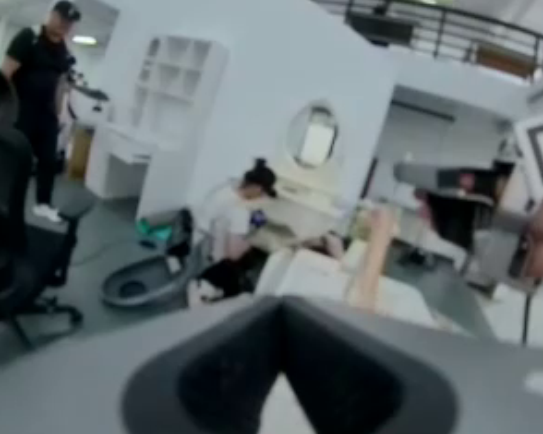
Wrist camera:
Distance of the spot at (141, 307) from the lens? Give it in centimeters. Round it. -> 159 cm
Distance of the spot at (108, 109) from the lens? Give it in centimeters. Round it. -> 316 cm
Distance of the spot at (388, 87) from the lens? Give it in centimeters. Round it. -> 203 cm
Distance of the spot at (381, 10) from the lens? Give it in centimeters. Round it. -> 348 cm
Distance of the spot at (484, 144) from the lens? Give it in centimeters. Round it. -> 376 cm
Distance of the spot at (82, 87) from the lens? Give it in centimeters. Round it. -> 274 cm
